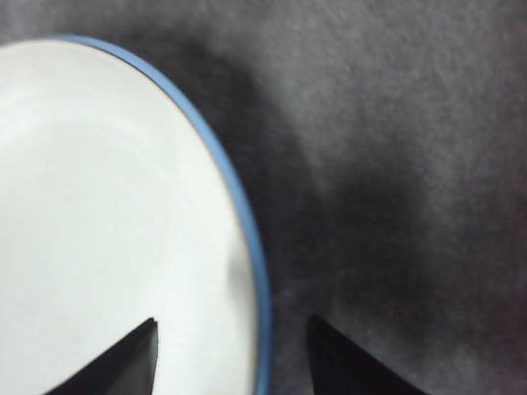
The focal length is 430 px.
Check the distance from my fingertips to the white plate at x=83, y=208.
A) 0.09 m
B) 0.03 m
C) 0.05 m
A)
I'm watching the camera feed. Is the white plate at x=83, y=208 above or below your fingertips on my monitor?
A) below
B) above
B)
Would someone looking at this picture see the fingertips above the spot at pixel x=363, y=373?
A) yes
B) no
A)
